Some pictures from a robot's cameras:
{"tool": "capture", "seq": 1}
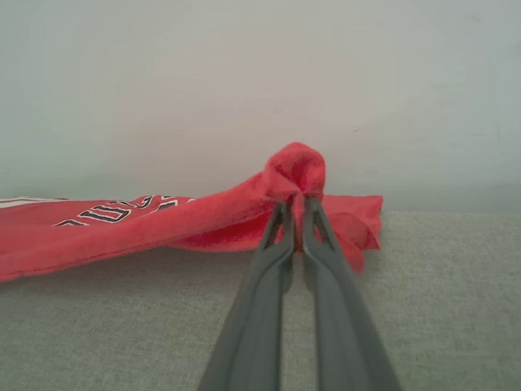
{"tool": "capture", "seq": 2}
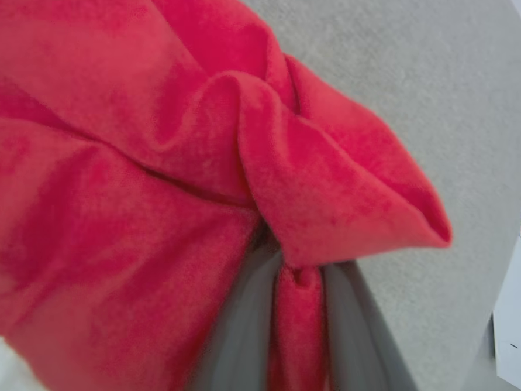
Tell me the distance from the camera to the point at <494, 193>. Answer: 9.1 in
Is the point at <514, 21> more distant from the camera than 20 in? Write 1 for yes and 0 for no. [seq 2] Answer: 0
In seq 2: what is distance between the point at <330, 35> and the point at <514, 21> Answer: 10.1 in
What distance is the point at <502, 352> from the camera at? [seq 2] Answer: 31.9 in
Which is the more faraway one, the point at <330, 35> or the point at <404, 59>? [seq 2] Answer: the point at <404, 59>
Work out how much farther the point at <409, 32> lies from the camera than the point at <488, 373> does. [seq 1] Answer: 5.6 in
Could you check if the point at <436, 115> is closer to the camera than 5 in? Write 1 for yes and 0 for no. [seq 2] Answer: 0
